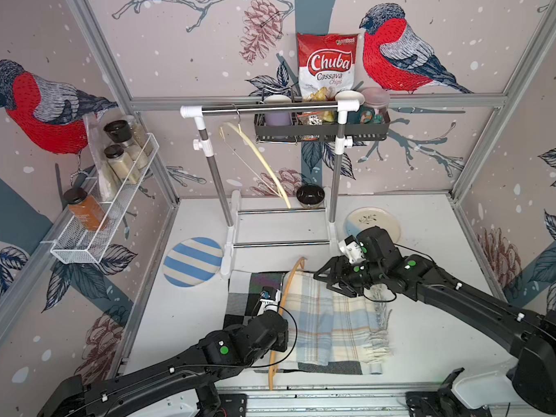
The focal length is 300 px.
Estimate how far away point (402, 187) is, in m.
1.283
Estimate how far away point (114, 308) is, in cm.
88.4
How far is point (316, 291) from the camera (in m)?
0.895
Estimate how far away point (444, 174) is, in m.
1.243
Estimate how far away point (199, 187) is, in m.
1.238
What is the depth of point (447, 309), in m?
0.533
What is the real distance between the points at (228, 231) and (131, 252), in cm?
32.1
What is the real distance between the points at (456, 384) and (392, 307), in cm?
30.2
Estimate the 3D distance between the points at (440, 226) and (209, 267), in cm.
86.9
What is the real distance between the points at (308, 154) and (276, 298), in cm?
63.3
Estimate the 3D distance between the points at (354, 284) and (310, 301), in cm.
22.3
